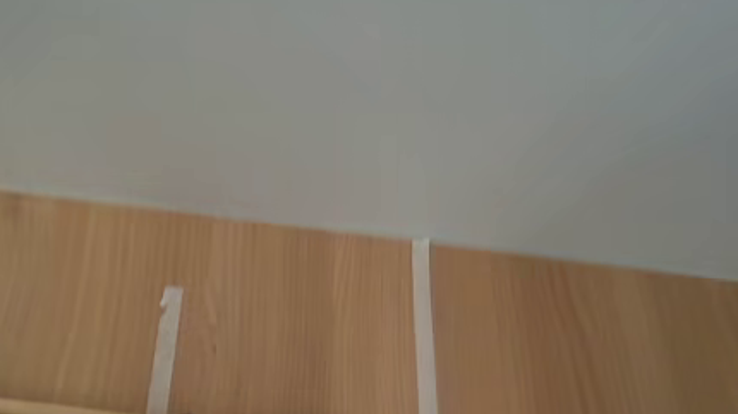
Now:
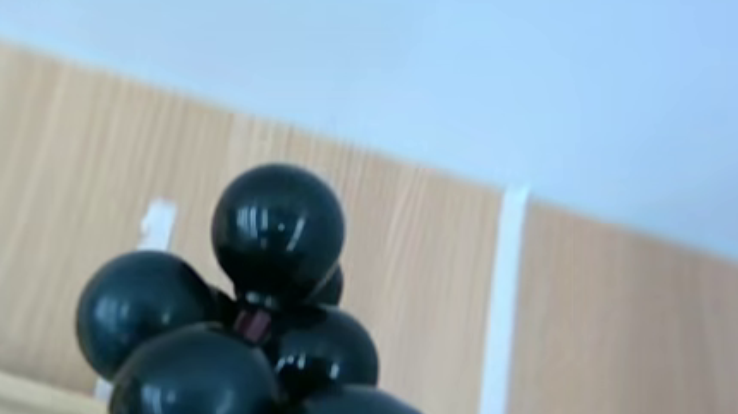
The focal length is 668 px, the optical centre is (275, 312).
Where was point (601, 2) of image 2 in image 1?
[424, 114]
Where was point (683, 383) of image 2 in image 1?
[567, 354]
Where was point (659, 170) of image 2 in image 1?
[509, 208]
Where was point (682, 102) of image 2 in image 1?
[500, 162]
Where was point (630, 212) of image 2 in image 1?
[505, 240]
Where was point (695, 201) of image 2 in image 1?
[544, 225]
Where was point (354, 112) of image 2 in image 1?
[294, 204]
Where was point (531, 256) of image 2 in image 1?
[439, 283]
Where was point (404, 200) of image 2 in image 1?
[341, 258]
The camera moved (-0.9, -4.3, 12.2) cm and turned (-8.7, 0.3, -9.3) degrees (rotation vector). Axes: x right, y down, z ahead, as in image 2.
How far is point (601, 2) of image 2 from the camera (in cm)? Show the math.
Same point in image 1: (424, 114)
Lens distortion: small
Corrected for the turn = (424, 114) rotated by (8.7, -0.3, 9.3) degrees = (469, 27)
Shift in x = 469 - 601 = -132 px
Pixels from centre = 469 - 275 = 194 px
Depth = (focal length × move right - pixels from centre × move ahead) / shift = (668 × (-0.9) - 194 × 12.2) / (-132) = (-601.2 - 2366.8) / (-132) = -2968 / (-132) = 22.5 cm
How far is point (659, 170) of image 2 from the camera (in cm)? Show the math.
Same point in image 1: (509, 208)
Lens distortion: small
Corrected for the turn = (509, 208) rotated by (8.7, -0.3, 9.3) degrees = (535, 142)
Shift in x = 535 - 659 = -124 px
Pixels from centre = 535 - 275 = 260 px
Depth = (focal length × move right - pixels from centre × move ahead) / shift = (668 × (-0.9) - 260 × 12.2) / (-124) = (-601.2 - 3172) / (-124) = -3773.2 / (-124) = 30.4 cm
